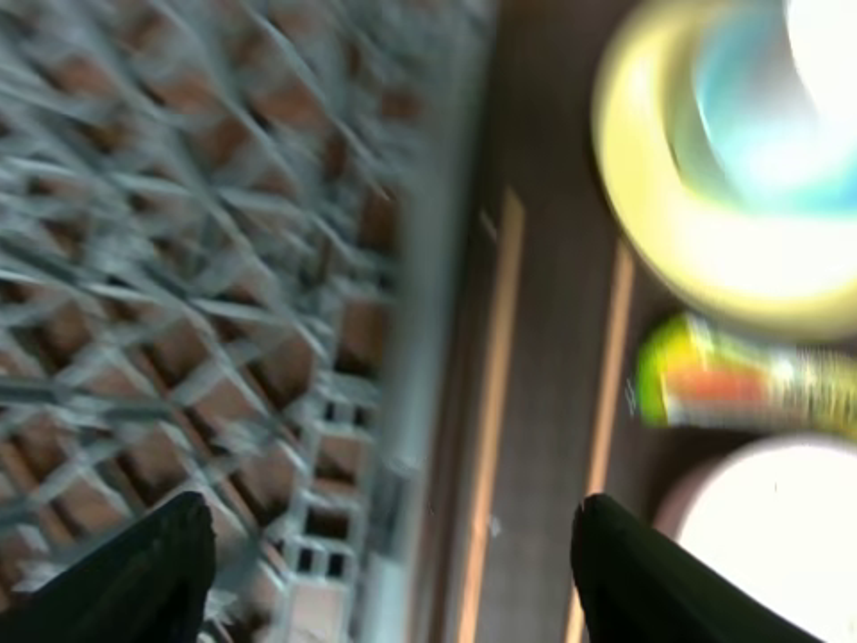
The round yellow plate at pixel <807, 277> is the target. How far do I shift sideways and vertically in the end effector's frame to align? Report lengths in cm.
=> right by 21.8, down by 3.8
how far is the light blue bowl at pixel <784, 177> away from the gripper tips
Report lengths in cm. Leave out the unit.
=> 25.9
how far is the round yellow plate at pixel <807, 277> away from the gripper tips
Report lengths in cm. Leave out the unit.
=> 30.2
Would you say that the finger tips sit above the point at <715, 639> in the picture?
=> yes
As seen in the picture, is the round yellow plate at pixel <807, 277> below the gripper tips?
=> no
